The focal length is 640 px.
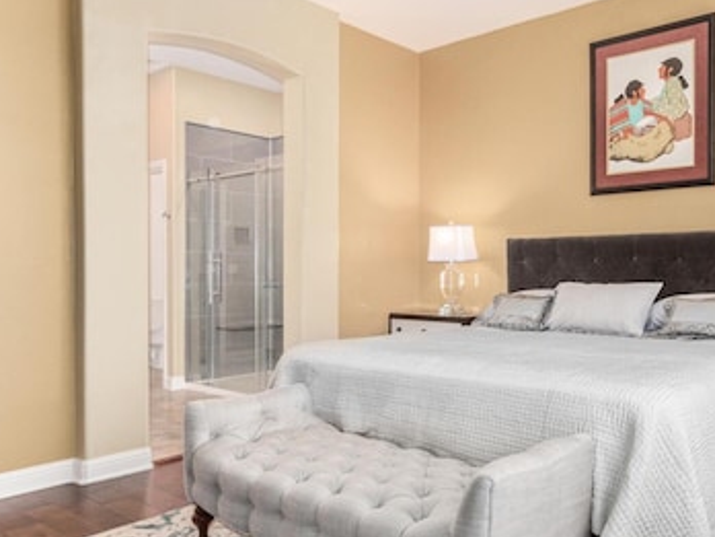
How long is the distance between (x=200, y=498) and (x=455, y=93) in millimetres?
3661

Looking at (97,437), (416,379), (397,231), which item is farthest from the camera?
(397,231)

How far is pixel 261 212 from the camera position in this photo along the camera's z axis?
538 cm

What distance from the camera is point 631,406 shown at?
1695 millimetres

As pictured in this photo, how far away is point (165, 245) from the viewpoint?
6034 millimetres

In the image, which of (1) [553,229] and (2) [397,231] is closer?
(1) [553,229]

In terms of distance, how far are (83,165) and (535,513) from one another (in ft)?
9.28

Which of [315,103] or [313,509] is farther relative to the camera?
[315,103]

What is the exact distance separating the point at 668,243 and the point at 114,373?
123 inches

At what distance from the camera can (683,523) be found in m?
1.60

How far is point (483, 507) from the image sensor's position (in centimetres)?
142

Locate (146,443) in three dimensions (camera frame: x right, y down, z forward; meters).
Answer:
(-1.08, 0.93, 3.64)

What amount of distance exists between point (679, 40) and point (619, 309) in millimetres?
1726

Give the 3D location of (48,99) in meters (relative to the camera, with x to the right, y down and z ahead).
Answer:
(-1.47, -0.82, 3.43)

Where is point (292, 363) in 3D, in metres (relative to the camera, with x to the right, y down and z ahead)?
(-0.25, 0.40, 2.79)

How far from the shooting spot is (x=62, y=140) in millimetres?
3479

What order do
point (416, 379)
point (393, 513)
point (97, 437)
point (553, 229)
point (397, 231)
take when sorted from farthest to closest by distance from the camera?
point (397, 231) > point (553, 229) > point (97, 437) > point (416, 379) > point (393, 513)

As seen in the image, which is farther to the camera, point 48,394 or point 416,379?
point 48,394

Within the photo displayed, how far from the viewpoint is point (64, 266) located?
3482mm

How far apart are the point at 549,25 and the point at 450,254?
1.72 meters

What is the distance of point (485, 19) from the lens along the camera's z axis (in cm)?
450

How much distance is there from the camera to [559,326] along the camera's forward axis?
3396mm

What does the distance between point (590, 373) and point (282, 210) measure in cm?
314
